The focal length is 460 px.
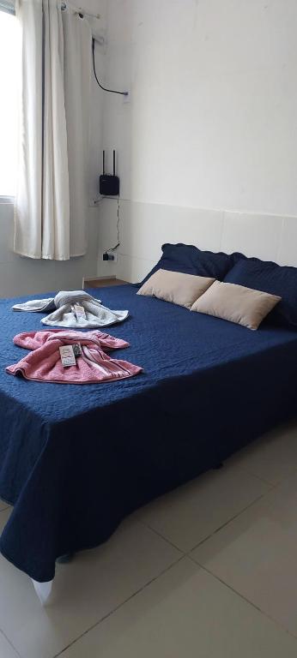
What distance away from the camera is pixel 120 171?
3.79m

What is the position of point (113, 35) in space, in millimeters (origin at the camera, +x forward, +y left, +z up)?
(3623, 276, 2333)

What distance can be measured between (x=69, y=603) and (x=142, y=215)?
113 inches

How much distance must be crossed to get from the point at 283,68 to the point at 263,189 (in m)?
0.66

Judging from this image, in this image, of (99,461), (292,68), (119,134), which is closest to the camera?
(99,461)

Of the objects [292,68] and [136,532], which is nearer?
[136,532]

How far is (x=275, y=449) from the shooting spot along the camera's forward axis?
2.26 meters

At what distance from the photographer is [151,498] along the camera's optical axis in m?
1.71

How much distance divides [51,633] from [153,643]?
0.28 m

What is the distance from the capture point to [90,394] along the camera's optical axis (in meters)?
1.52

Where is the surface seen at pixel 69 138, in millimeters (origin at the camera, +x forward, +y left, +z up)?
(3580, 616, 1498)

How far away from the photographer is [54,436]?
1.31m

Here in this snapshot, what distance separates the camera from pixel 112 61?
3.67m

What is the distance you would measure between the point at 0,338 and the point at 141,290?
1256 millimetres

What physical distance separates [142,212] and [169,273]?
0.86 m

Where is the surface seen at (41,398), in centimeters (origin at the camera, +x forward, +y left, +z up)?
(147, 34, -23)

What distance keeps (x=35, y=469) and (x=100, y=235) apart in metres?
3.05

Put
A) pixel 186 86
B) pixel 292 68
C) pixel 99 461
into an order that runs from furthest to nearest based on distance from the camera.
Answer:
pixel 186 86 > pixel 292 68 > pixel 99 461

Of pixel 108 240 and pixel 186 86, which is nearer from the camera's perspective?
pixel 186 86

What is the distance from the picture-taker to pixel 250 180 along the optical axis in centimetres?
286

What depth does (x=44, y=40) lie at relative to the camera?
3.26 metres

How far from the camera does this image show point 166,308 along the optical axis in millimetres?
2738
